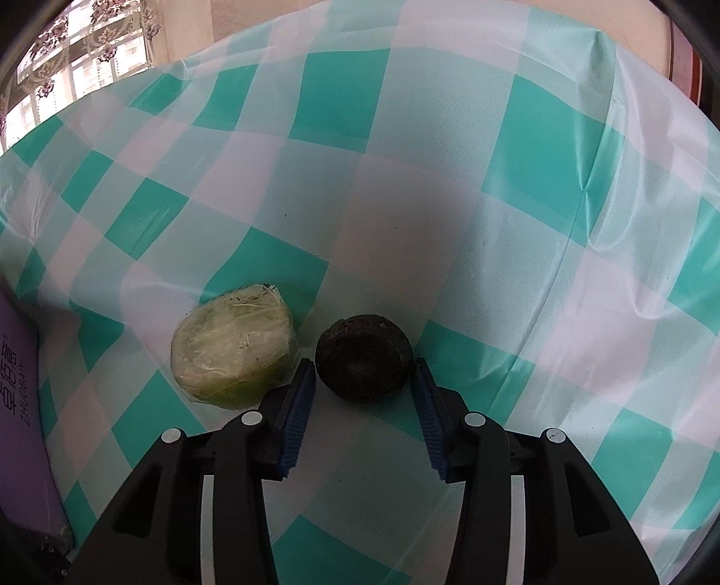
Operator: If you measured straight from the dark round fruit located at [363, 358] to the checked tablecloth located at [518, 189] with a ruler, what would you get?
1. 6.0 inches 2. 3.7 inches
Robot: 2. 3.7 inches
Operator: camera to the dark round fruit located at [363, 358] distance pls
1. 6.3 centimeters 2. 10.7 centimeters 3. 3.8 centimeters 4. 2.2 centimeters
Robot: 2. 10.7 centimeters
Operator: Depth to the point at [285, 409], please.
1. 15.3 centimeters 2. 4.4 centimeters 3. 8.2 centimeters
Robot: 3. 8.2 centimeters
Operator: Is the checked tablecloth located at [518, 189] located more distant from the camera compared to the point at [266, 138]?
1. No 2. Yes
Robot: 1. No
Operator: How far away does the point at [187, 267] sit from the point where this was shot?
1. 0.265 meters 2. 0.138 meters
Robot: 2. 0.138 meters
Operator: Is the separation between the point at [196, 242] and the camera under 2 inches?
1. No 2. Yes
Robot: 1. No
